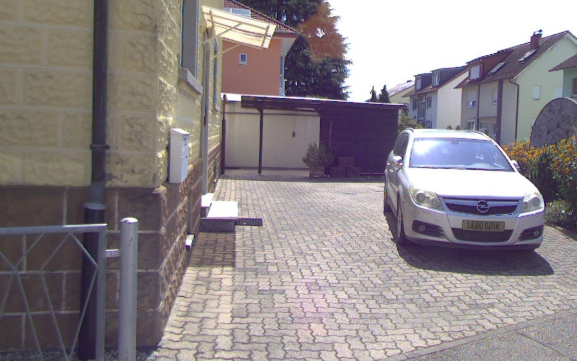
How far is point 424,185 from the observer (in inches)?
235

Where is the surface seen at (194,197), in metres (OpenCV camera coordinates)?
(-1.20, 0.20, 6.83)

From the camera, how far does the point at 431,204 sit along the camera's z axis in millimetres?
5799

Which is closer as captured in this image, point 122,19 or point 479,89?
point 122,19

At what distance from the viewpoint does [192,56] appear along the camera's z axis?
6.39 metres

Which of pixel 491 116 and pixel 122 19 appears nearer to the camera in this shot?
pixel 122 19

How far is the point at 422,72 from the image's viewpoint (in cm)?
6439

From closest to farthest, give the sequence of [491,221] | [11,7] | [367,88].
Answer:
1. [11,7]
2. [491,221]
3. [367,88]

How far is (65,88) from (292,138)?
1586cm

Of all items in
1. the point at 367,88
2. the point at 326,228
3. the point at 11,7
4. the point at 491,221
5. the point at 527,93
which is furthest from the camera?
the point at 367,88

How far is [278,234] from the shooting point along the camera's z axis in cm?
680

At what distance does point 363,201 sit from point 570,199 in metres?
3.71

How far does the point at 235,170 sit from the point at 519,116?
33793mm

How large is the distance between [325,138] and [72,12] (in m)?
13.1

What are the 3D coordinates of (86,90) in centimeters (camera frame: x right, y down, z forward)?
(-117, -51, 313)

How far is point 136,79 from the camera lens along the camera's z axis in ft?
10.6

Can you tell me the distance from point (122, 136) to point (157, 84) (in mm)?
579

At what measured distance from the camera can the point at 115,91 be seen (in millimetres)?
3224

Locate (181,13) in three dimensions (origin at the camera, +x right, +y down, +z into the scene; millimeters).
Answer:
(-1212, -1845, 5998)

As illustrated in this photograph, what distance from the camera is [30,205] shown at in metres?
3.20

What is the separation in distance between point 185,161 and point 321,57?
4564 centimetres

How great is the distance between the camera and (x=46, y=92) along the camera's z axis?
10.5 feet

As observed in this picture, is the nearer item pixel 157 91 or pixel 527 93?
pixel 157 91
